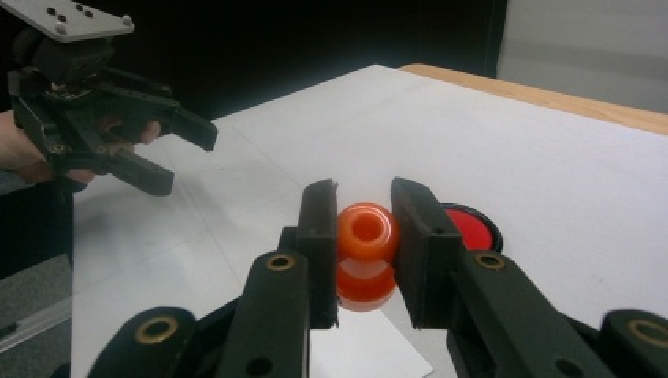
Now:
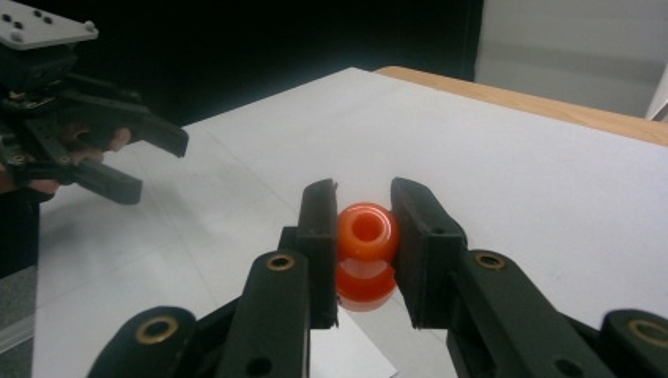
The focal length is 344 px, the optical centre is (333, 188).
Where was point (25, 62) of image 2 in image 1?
[69, 54]
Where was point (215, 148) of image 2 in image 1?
[240, 143]
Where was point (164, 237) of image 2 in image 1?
[193, 228]
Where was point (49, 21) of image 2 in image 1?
[90, 14]
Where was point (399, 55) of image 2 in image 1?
[421, 53]
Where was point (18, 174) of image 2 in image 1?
[58, 163]
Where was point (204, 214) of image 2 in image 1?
[231, 208]
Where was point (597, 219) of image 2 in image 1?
[639, 221]
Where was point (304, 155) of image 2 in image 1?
[330, 150]
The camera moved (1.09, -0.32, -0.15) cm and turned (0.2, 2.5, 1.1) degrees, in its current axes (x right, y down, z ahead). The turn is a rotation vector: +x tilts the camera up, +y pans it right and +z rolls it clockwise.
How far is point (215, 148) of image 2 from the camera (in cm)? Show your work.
In image 1: (240, 143)
Lens distortion: small
Corrected for the turn = (240, 143) rotated by (-0.2, -2.5, -1.1) degrees = (223, 146)
Parallax in x = 223 - 215 = 8 px, too small to triangulate
Depth by eye ≈ 42.5 cm
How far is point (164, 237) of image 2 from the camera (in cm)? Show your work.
In image 1: (193, 228)
Lens distortion: small
Corrected for the turn = (193, 228) rotated by (-0.2, -2.5, -1.1) degrees = (176, 233)
Parallax in x = 176 - 164 = 12 px
Pixels from centre = 176 - 333 = -157 px
Depth = (focal length × move right - pixels from centre × move ahead) / parallax = (344 × 1.09 - (-157) × (-0.15)) / 12 = (374.96 - 23.55) / 12 = 351.41 / 12 = 29.3 cm
